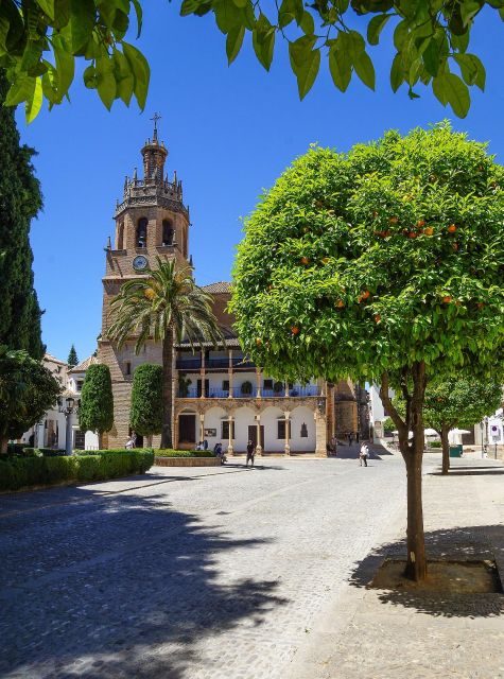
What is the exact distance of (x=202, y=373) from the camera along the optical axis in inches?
1810

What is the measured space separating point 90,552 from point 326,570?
150 inches

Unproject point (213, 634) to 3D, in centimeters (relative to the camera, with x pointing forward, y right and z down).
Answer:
(545, -35, 274)

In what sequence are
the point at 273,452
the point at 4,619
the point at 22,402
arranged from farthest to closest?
the point at 273,452
the point at 22,402
the point at 4,619

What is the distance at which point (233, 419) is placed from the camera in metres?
46.9

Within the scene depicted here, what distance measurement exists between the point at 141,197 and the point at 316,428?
22.5m

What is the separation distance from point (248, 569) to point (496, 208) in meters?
5.58

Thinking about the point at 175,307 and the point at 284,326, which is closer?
the point at 284,326

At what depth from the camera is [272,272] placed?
7.10 metres

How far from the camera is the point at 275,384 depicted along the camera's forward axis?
44.6 metres

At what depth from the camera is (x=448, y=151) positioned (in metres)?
6.74

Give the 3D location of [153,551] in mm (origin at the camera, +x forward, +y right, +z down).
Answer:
(9391, -1574, 3376)

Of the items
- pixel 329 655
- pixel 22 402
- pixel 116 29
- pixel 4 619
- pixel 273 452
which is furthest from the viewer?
pixel 273 452

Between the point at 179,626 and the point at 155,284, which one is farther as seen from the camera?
the point at 155,284

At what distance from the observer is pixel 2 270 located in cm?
1909

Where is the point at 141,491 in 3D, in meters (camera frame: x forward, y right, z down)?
(18.98, -3.56, 4.91)

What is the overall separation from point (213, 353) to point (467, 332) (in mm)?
42591

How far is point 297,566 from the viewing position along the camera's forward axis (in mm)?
8281

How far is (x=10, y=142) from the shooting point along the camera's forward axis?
19203 mm

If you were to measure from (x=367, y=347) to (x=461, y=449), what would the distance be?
134 ft

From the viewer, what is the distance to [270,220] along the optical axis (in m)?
7.29

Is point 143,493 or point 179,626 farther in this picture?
point 143,493

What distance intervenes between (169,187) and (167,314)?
66.0 feet
